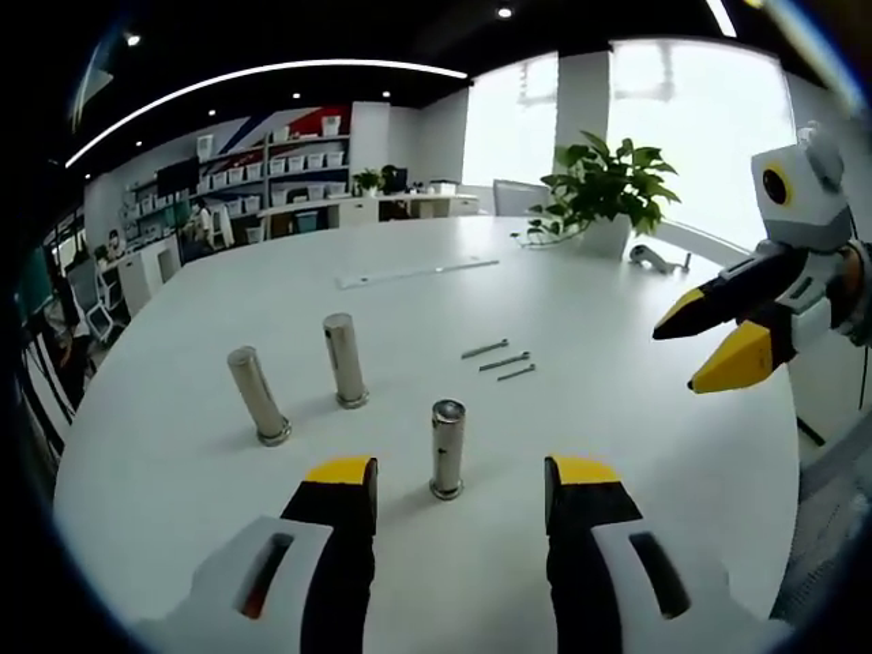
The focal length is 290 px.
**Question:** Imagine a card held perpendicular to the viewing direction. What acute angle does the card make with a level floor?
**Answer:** 61 deg

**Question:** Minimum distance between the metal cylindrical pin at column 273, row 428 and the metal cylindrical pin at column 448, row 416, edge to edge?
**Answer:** 3.9 in

